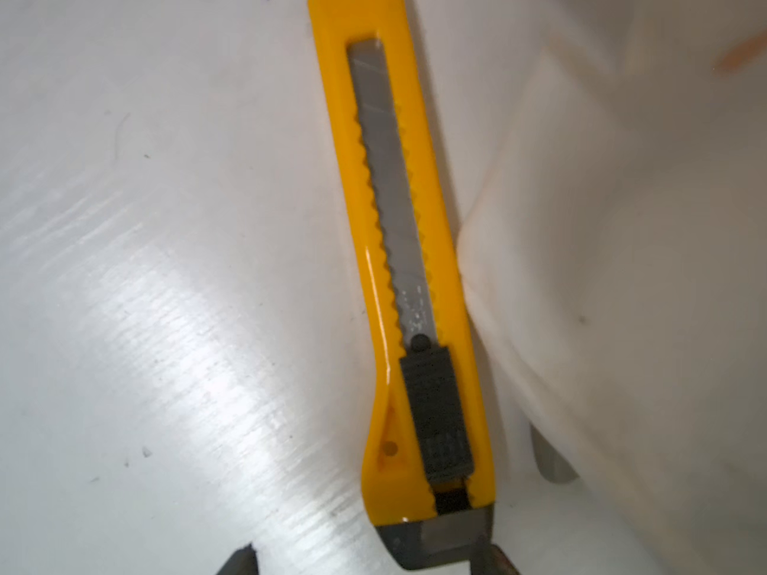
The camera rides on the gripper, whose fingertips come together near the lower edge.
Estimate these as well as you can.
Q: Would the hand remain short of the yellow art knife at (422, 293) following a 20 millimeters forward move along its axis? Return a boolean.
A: true
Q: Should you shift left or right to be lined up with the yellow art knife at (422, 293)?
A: right
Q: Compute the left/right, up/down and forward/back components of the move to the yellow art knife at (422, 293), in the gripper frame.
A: right 17 millimeters, then up 51 millimeters, then forward 43 millimeters
